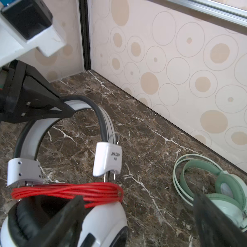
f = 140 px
The depth of the headband at pixel [34, 132] is 8.6 in.
For the jaws to point directly at the white ear cup at pixel [105, 220], the camera frame direction is down.
The camera's distance to the white ear cup at pixel [105, 220] comes out to 5.4 in.
The lateral move that lines the hand up with the headband at pixel [34, 132] is 6.5 in left.
